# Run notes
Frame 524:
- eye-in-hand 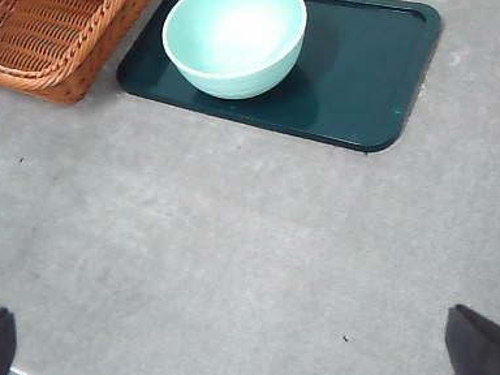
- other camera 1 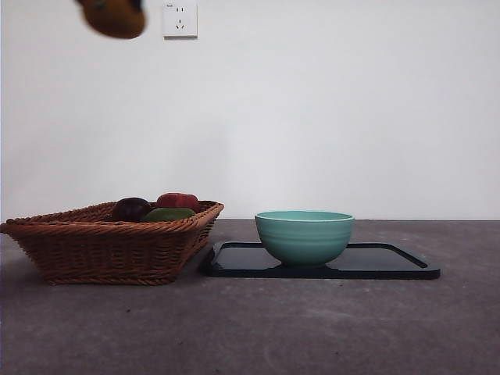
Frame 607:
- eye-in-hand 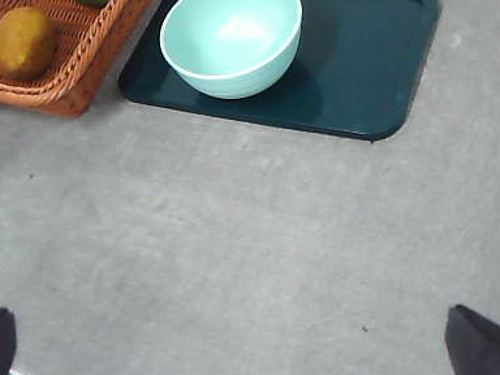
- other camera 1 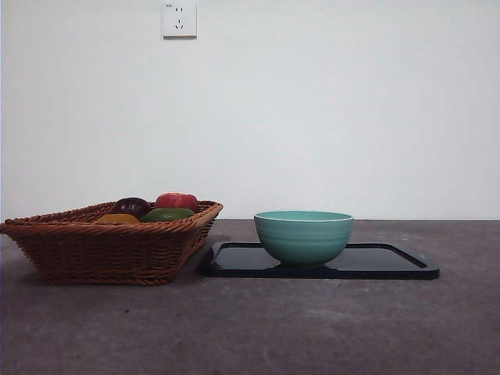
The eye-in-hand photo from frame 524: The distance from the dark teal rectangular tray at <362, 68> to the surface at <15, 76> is 29.4 centimetres.
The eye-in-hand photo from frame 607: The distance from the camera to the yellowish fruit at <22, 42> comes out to 54.2 centimetres.
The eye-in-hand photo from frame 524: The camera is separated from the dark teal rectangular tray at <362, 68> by 50.6 centimetres.
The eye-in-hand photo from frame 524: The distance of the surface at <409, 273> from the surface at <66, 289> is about 25.0 centimetres.
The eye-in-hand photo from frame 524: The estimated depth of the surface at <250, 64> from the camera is 52.6 centimetres.
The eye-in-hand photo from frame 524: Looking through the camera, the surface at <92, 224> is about 46.9 centimetres away.
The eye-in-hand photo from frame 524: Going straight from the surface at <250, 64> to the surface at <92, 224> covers 19.8 centimetres.
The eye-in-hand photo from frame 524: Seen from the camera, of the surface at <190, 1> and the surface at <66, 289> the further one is the surface at <190, 1>.
